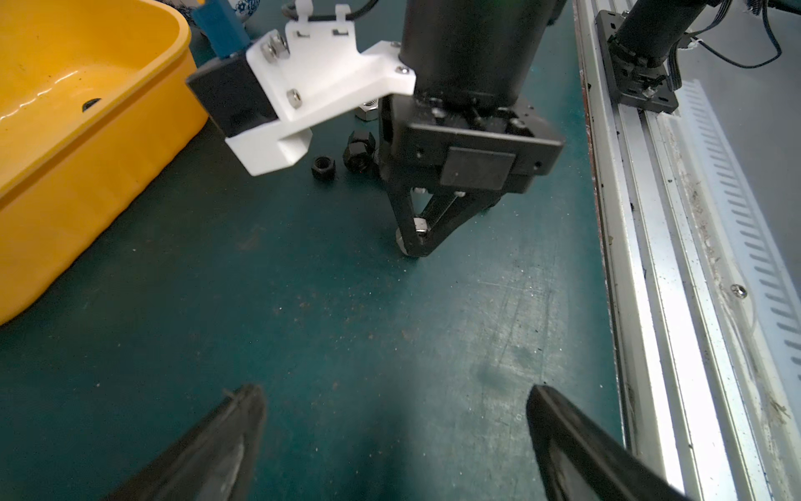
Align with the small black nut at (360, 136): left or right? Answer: left
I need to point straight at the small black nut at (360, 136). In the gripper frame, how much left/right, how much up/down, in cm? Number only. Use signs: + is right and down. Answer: (-2.9, -5.8)
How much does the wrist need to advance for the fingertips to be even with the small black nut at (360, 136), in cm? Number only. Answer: 17.4
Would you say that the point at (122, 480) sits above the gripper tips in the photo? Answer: no
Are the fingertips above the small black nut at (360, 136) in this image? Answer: no
